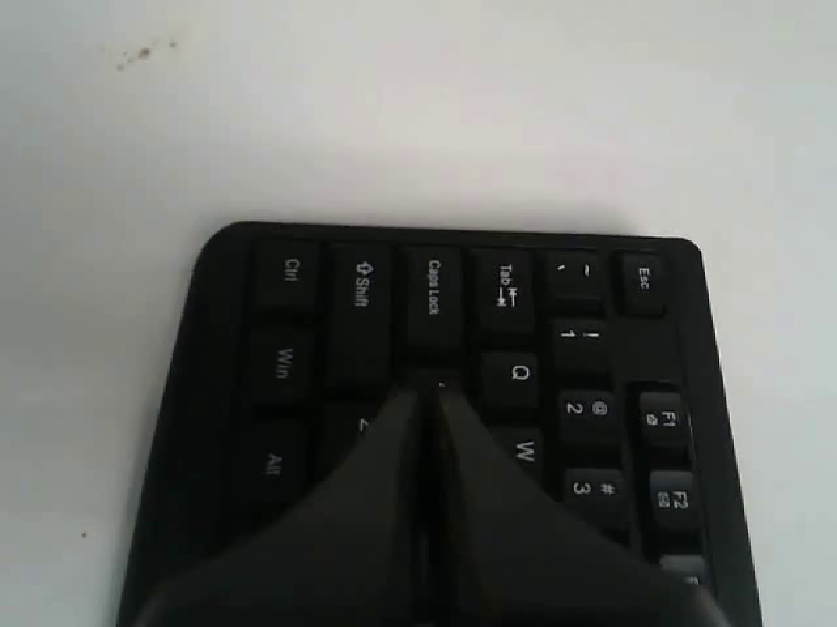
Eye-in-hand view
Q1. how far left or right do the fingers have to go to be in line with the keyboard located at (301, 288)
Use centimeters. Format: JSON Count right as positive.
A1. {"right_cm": -3}

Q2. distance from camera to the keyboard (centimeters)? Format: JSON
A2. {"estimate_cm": 16}

